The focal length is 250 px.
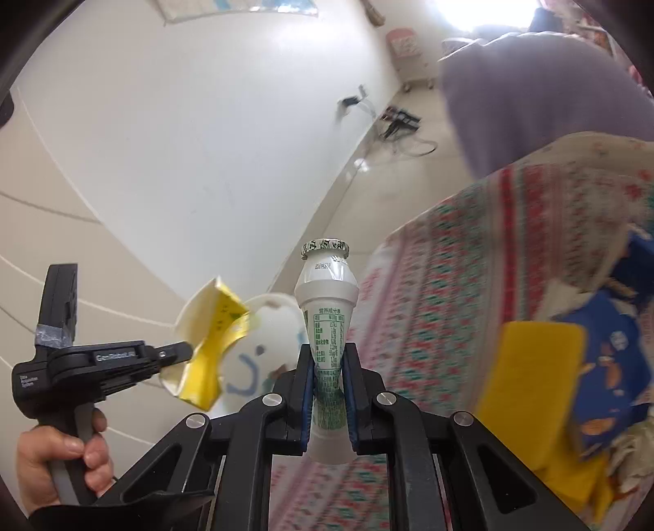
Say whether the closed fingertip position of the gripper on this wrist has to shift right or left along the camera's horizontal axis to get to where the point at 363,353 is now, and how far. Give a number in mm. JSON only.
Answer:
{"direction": "right", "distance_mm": 29}

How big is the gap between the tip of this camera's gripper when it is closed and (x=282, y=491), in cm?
14.7

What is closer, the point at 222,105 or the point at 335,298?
the point at 335,298

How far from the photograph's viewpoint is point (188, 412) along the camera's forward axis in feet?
1.185

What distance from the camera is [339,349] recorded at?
106mm

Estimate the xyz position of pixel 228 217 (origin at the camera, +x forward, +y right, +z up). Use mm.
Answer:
(531, -228, 160)

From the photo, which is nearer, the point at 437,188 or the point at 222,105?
the point at 222,105

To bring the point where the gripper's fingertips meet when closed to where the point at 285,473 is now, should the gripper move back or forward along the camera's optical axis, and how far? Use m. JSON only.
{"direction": "forward", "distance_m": 0.042}

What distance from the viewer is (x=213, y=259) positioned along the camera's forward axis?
514 millimetres

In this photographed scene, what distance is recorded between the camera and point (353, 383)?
8.6 cm

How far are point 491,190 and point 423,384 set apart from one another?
0.585 ft

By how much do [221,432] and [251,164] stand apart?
2.038 feet

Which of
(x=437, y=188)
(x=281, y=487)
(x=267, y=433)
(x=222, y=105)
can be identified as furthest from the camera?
(x=437, y=188)

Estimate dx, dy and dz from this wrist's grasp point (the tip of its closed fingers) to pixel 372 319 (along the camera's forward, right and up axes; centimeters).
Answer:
(10.0, 4.0, 0.7)

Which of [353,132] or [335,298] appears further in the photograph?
[353,132]

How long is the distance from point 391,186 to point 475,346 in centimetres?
84.8

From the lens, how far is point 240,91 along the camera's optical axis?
471 mm

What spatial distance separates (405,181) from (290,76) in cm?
56.9

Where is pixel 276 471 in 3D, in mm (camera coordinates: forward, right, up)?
(174, -45, -161)

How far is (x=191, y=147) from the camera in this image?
1.373ft

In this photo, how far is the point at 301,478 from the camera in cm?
16.4

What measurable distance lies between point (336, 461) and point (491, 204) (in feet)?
0.752

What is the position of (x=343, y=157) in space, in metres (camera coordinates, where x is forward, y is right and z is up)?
(0.843, 0.056, 0.480)

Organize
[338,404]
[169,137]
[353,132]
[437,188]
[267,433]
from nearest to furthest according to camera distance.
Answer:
[267,433], [338,404], [169,137], [437,188], [353,132]

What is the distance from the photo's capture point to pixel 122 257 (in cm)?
26.9

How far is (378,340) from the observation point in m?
0.213

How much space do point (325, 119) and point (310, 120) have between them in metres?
0.084
